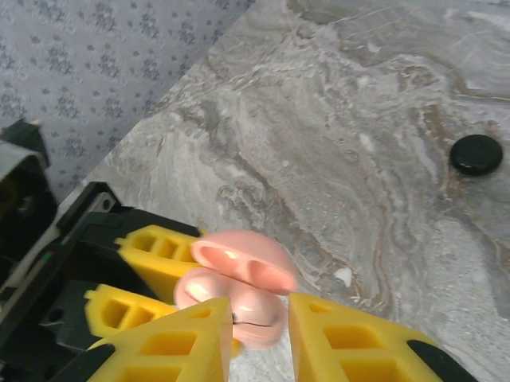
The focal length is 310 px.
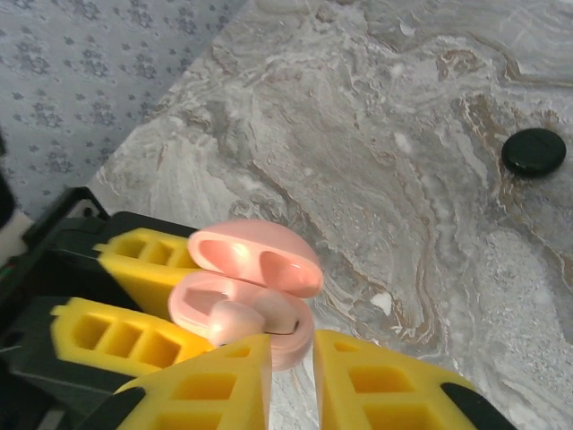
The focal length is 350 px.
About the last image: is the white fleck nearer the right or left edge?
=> Right
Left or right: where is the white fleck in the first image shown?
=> Right
